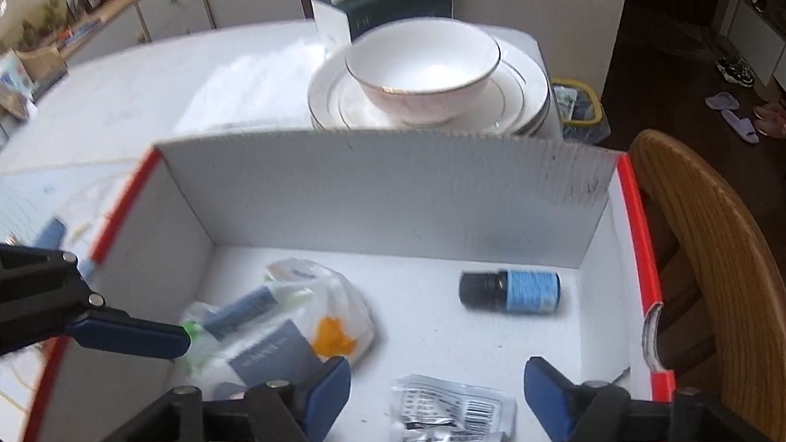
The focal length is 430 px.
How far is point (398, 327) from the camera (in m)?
0.27
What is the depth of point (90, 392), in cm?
16.4
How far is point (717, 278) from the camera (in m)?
0.30
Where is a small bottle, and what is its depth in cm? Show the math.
Position in the image: (519, 291)
Endpoints: (459, 290), (560, 292)
Span in pixels = √((560 − 459)² + (292 − 290)²) = 101 px
True span ≈ 6.3 cm
Distance = focal length × true span ÷ span in pixels = 430 × 6.3 ÷ 101 = 26.8 cm
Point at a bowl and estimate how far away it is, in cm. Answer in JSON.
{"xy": [424, 70], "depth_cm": 32.3}
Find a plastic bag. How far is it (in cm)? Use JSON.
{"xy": [449, 430], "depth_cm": 21.4}
